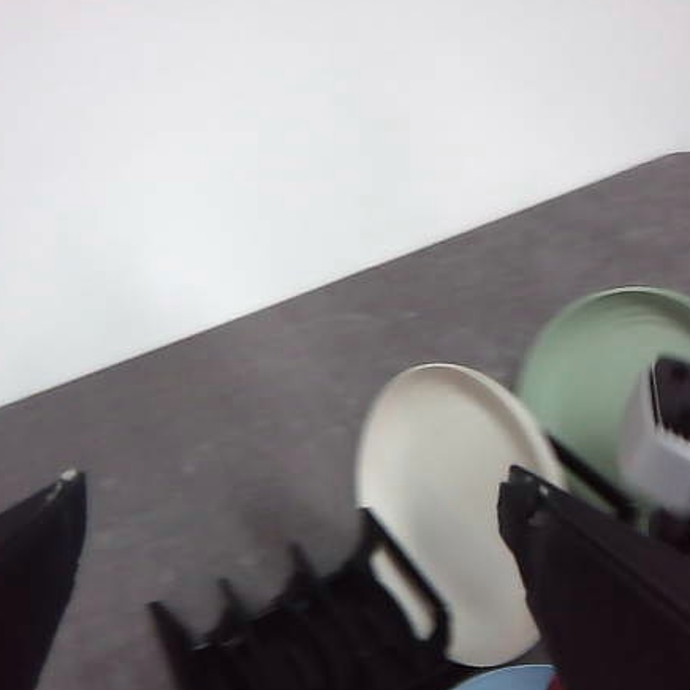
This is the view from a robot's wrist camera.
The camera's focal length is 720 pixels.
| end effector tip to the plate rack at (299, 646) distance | 45 cm |
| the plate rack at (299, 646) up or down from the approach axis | down |
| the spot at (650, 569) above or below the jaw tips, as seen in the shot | below |
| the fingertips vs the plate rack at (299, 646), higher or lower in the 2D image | higher |
